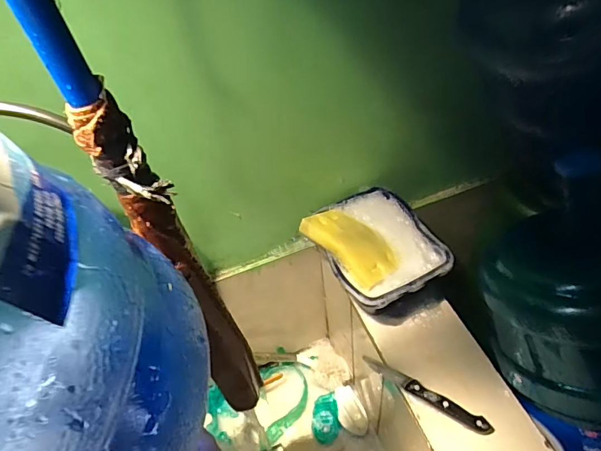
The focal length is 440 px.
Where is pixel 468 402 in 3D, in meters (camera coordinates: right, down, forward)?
(0.225, 0.237, 0.588)

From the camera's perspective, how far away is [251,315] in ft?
3.53

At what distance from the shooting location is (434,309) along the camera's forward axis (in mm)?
685

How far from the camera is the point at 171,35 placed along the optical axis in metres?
0.48

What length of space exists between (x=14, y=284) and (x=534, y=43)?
539 millimetres

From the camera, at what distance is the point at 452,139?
74.2 centimetres

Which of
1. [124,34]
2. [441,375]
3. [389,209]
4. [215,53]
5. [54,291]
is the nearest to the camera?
[54,291]

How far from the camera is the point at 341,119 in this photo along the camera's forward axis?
66.6cm

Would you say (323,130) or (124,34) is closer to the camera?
(124,34)

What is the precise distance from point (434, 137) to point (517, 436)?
1.509ft

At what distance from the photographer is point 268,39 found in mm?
572

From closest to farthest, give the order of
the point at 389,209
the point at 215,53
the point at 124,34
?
the point at 124,34 → the point at 215,53 → the point at 389,209

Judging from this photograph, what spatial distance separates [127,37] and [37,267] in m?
0.36

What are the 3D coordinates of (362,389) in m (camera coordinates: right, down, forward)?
(0.135, 0.358, 0.954)

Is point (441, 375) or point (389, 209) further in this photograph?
point (389, 209)

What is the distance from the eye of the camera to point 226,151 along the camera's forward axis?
628 mm

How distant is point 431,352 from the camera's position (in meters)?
0.65

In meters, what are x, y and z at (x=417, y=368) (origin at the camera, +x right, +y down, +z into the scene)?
(0.169, 0.207, 0.636)

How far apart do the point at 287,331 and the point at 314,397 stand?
0.17 m

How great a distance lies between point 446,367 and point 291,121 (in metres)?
0.42

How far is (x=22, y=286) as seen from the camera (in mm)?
166

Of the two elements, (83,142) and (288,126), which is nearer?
(83,142)

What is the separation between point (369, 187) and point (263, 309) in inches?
18.30
